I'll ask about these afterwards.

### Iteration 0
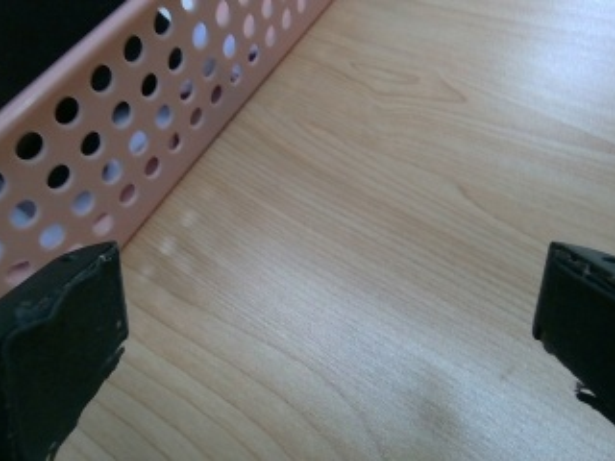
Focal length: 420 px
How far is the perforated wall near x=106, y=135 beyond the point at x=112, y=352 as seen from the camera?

2.3 inches

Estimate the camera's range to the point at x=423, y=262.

6.6 inches

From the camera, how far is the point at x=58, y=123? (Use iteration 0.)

4.7 inches

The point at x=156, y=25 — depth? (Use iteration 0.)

5.5 inches


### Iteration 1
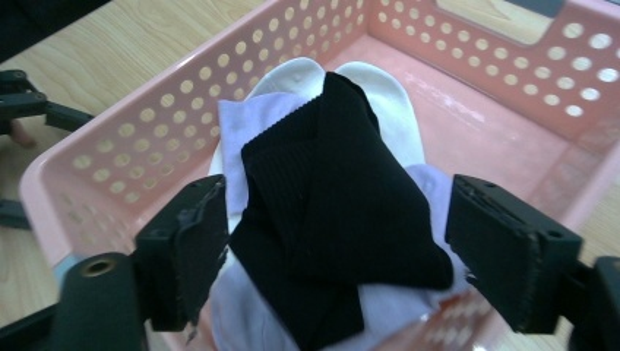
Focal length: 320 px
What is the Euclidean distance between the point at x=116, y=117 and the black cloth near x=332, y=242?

5.6 inches

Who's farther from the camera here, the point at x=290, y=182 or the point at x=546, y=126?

the point at x=546, y=126

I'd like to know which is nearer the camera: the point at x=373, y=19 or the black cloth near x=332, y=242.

the black cloth near x=332, y=242

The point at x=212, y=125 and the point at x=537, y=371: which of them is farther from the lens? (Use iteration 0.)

the point at x=212, y=125

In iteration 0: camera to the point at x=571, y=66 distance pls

8.4 inches


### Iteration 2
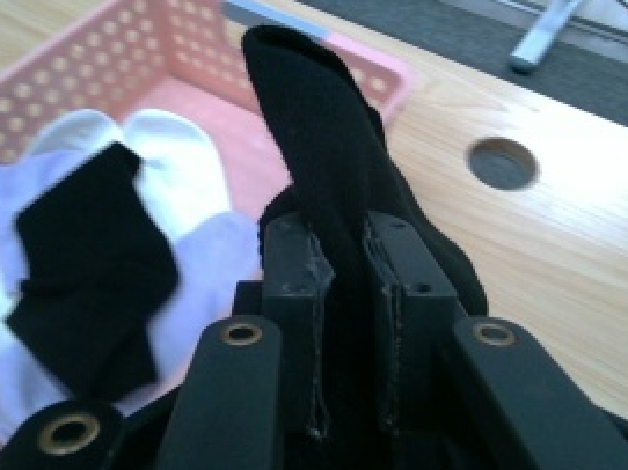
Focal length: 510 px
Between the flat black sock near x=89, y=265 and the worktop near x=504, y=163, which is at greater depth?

the worktop

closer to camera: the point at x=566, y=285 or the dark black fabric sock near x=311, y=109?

the dark black fabric sock near x=311, y=109

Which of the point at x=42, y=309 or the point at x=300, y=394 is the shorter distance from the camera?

the point at x=300, y=394

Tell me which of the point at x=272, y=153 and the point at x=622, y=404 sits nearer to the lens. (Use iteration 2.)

the point at x=622, y=404

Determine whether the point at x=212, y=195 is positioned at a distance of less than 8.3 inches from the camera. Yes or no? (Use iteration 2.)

no

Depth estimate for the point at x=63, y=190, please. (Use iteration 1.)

6.8 inches

